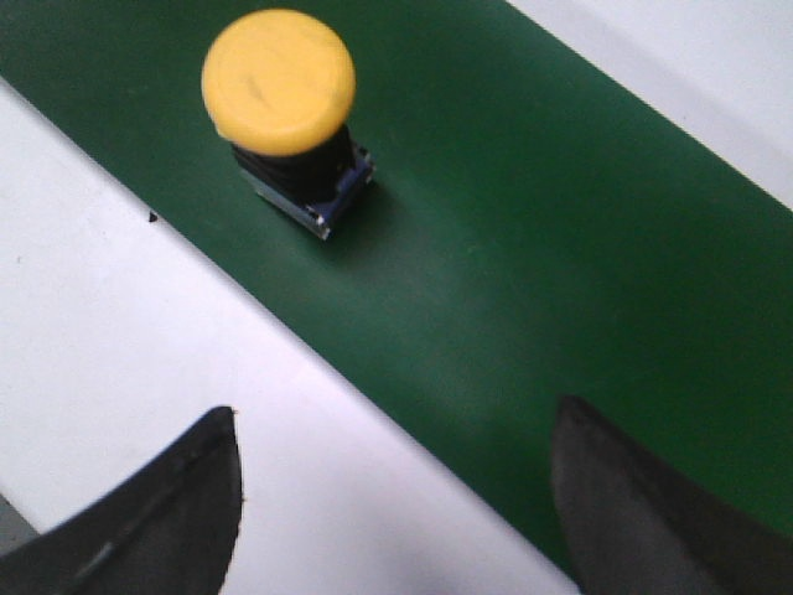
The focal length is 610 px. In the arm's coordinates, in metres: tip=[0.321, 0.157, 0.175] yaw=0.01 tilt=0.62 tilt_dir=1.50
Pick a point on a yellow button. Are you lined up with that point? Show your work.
Yellow button: at (279, 71)
Going straight down, the gripper lands at: (385, 449)
Offset right in the picture ≈ -0.023 m
Offset up in the picture ≈ 0.068 m
Picture right, in the arm's axes = (cos(yaw), sin(yaw)) = (cos(0.01), sin(0.01)) = (1.000, 0.010)
Picture up, in the arm's axes = (-sin(yaw), cos(yaw)) = (-0.010, 1.000)
Move = offset right × picture right + offset up × picture up = -0.023 × (1.000, 0.010) + 0.068 × (-0.010, 1.000) = (-0.024, 0.068) m
New position = tip + move = (0.321, 0.157) + (-0.024, 0.068) = (0.297, 0.225) m
Length of the move = √((-0.024)² + 0.068²) = 0.072 m
Lined up (within 0.02 m)? 0.072 ≥ 0.02, so no
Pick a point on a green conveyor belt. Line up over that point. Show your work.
Green conveyor belt: at (547, 244)
Going straight down, the gripper lands at: (385, 449)
Offset right in the picture ≈ 0.058 m
Offset up in the picture ≈ 0.070 m
Picture right, in the arm's axes = (cos(yaw), sin(yaw)) = (cos(0.01), sin(0.01)) = (1.000, 0.010)
Picture up, in the arm's axes = (-sin(yaw), cos(yaw)) = (-0.010, 1.000)
Move = offset right × picture right + offset up × picture up = 0.058 × (1.000, 0.010) + 0.070 × (-0.010, 1.000) = (0.057, 0.071) m
New position = tip + move = (0.321, 0.157) + (0.057, 0.071) = (0.378, 0.228) m
Length of the move = √(0.057² + 0.071²) = 0.091 m
Lined up before moving (within 0.02 m)? 0.091 ≥ 0.02, so no
